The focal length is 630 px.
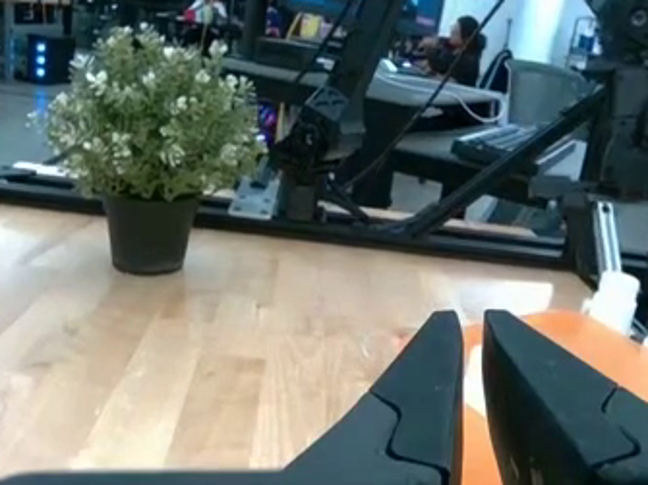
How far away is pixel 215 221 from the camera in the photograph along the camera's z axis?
72.6cm

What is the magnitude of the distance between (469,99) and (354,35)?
1.782 feet

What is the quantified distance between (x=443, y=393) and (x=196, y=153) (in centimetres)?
46.2

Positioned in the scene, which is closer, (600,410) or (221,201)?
(600,410)

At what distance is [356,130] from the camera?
0.721 metres

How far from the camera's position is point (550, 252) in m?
0.754

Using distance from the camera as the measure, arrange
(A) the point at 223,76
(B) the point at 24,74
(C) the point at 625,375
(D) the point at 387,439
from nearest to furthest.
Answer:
(D) the point at 387,439
(C) the point at 625,375
(A) the point at 223,76
(B) the point at 24,74

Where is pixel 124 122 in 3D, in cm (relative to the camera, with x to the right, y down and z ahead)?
(-15.0, -9.2, 49.9)

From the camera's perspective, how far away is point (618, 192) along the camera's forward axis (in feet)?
1.804

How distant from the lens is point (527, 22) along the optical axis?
309.1 cm

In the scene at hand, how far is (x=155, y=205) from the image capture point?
1.772ft

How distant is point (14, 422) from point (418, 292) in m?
0.369

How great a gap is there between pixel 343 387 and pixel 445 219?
0.344 m

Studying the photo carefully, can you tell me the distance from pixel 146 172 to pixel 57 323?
0.129 metres

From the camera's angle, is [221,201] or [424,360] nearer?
[424,360]

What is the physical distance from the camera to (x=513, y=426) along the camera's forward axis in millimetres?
84

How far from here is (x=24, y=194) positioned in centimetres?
70.5

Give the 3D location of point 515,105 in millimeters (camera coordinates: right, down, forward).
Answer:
(463, -332, 1458)

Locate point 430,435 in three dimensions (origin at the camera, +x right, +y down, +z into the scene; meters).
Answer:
(0.011, 0.020, 0.064)

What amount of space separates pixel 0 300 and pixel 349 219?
0.397 meters

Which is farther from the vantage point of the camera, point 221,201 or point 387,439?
point 221,201

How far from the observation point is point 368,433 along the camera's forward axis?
6.5 centimetres

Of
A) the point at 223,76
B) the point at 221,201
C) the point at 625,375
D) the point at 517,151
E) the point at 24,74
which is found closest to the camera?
the point at 625,375
